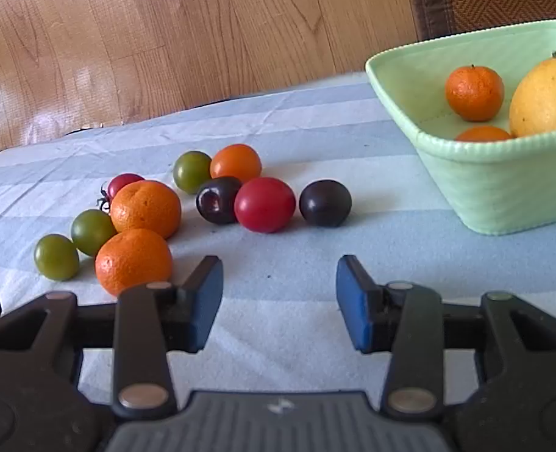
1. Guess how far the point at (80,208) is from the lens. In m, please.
0.328
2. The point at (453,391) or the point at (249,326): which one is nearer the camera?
point at (453,391)
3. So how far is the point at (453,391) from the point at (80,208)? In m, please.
0.295
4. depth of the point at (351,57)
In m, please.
0.437
